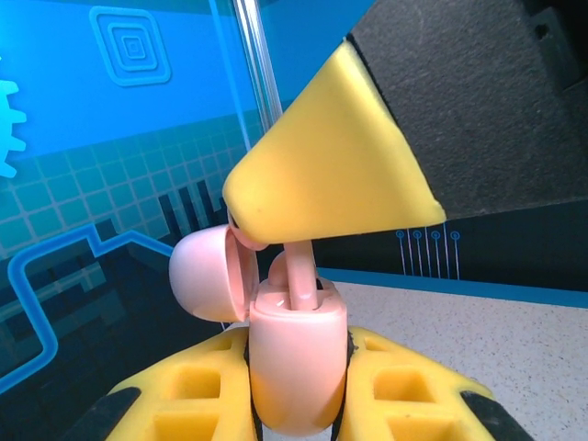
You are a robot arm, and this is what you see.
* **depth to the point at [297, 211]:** 2.7 inches
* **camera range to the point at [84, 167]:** 20.2 inches
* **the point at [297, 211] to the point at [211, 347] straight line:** 1.5 inches
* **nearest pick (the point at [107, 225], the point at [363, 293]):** the point at [107, 225]
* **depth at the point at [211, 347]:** 3.1 inches
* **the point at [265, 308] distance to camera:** 2.7 inches
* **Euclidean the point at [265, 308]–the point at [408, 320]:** 24.0 inches
